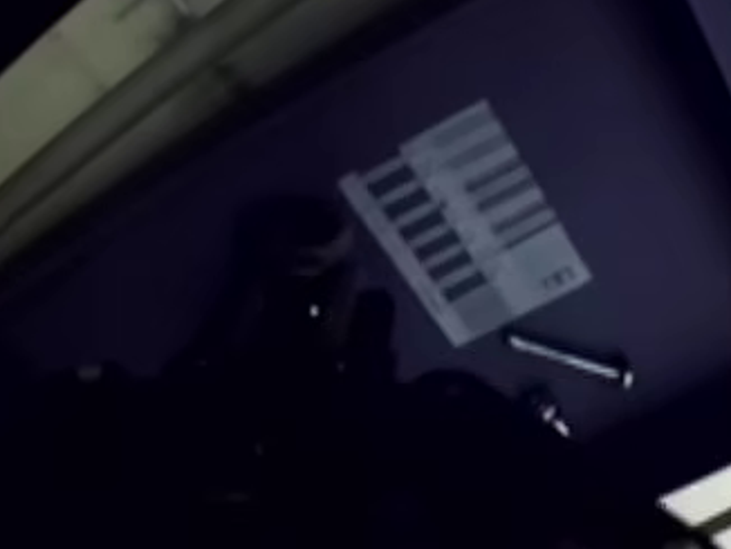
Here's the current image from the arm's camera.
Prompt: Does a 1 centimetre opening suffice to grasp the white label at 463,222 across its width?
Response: no

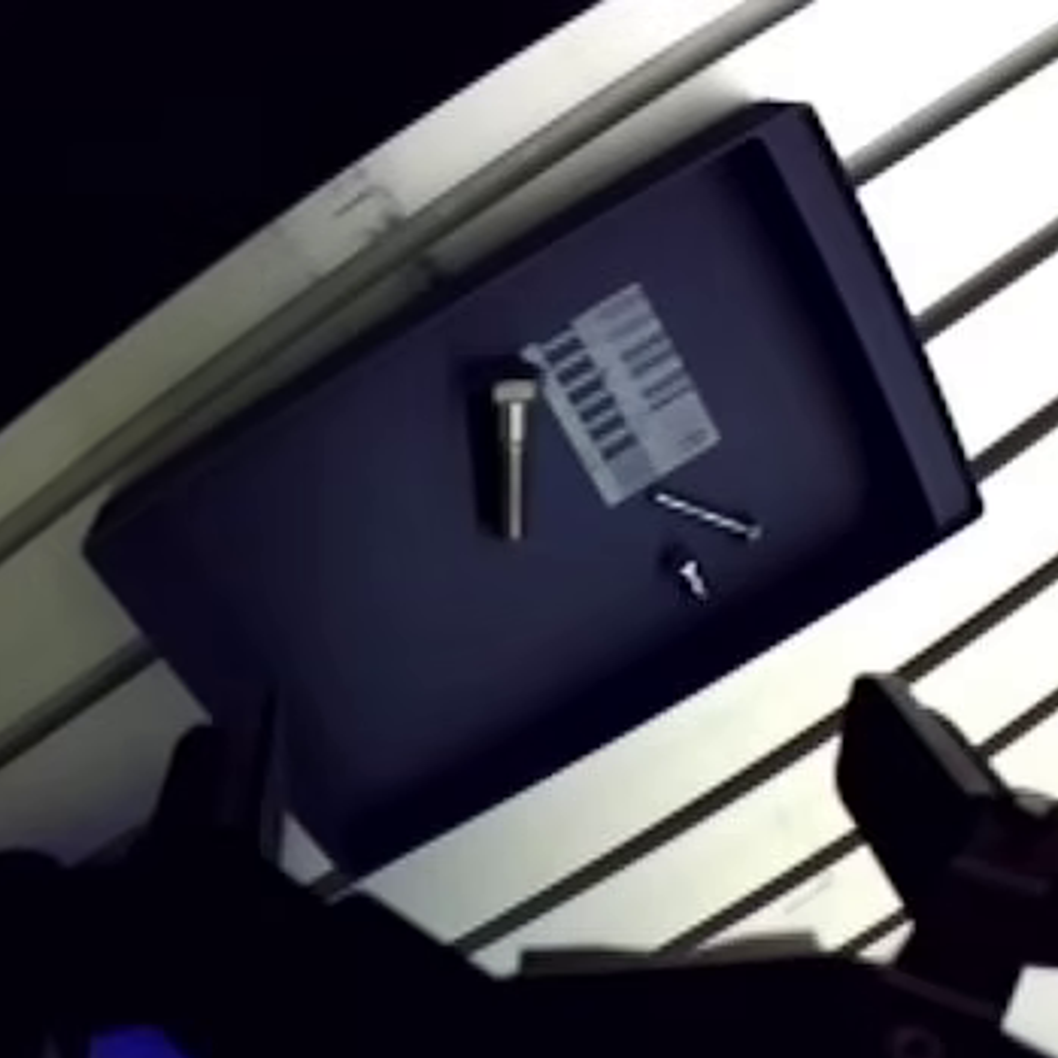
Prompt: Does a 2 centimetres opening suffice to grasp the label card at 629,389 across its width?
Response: no

